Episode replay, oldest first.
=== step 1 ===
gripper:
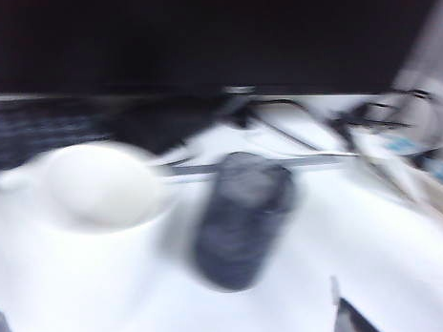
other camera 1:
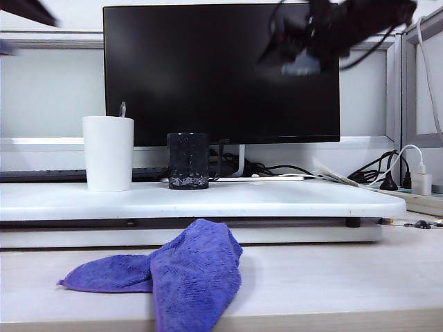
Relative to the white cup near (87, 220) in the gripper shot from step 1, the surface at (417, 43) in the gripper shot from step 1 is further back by 26.3 centimeters.
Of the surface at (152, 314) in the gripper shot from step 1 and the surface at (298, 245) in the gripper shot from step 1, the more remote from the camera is the surface at (298, 245) in the gripper shot from step 1.
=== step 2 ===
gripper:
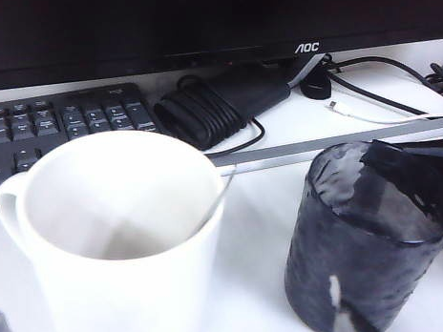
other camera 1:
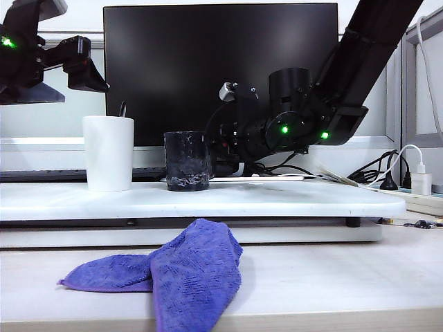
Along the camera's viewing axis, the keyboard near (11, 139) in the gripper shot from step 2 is 36.4 centimeters out.
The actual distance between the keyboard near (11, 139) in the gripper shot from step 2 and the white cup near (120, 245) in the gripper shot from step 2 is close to 18.3 centimeters.
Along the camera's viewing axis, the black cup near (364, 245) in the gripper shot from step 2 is 20.6 centimeters out.
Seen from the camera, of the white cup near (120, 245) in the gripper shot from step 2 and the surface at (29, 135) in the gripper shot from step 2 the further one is the surface at (29, 135) in the gripper shot from step 2.
